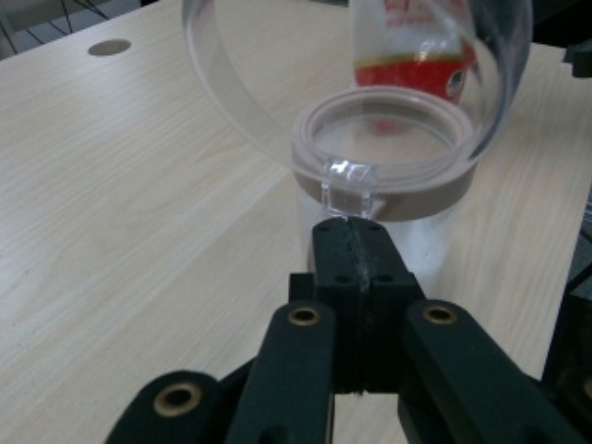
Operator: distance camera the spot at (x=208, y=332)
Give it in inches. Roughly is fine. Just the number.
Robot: 8
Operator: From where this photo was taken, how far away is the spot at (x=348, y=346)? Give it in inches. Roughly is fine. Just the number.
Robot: 3
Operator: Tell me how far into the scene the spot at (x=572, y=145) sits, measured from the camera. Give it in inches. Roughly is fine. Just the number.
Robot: 12
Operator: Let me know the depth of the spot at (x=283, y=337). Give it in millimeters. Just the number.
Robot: 66
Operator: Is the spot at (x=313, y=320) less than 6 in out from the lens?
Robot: yes
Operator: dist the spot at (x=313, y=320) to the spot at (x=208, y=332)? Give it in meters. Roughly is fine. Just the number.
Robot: 0.15
